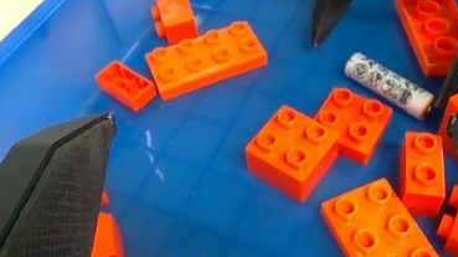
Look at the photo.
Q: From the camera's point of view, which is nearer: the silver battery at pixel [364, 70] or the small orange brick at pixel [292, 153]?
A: Should be the small orange brick.
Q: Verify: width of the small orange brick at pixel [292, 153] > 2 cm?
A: yes
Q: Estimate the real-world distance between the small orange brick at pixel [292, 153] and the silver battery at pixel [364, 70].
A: Straight line: 0.065 m.
